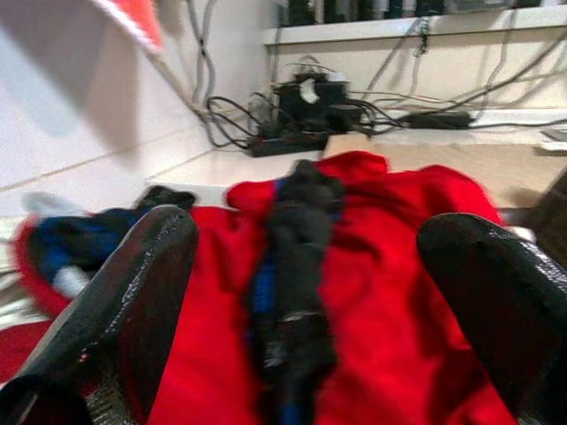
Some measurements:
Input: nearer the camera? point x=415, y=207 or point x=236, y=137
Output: Point x=415, y=207.
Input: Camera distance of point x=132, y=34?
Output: 30.0 cm.
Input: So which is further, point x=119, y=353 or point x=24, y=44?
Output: Point x=24, y=44.
